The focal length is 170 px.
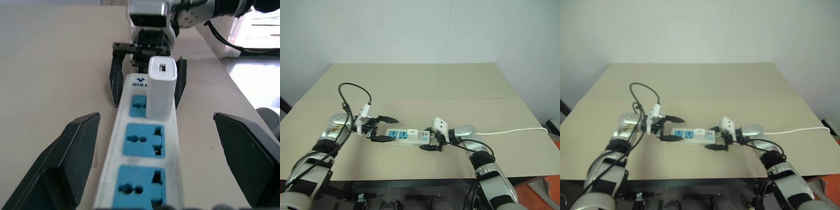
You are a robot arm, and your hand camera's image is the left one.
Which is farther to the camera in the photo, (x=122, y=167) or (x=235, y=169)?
(x=122, y=167)

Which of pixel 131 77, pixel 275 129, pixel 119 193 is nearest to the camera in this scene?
pixel 119 193

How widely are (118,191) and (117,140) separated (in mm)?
40

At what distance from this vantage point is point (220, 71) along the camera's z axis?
11.46 inches

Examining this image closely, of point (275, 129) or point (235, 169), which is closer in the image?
point (235, 169)

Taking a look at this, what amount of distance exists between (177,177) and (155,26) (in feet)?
0.556

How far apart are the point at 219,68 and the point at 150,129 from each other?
0.717 ft

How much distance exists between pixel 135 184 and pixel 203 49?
0.327 metres

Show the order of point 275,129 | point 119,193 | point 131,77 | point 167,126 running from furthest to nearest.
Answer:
point 275,129, point 131,77, point 167,126, point 119,193

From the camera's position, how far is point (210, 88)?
0.256m

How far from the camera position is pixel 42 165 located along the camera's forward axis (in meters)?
0.059

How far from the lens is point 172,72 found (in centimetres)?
13.5

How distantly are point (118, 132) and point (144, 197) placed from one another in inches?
2.24

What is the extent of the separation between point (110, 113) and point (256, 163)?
17.0cm

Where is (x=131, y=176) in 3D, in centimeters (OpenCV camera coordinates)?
(-0.5, 4.7, 11.5)

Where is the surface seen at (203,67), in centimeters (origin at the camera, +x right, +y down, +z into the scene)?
(11.2, -6.8, 30.4)

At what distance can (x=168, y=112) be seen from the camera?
149mm

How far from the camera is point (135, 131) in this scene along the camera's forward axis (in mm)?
145

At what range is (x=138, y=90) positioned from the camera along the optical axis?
0.623 ft

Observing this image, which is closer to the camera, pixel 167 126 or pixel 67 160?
pixel 67 160

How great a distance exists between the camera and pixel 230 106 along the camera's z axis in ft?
0.744

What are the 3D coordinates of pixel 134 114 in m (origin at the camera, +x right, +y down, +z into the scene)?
(-0.005, 0.008, 0.161)

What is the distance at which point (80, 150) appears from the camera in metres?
0.073
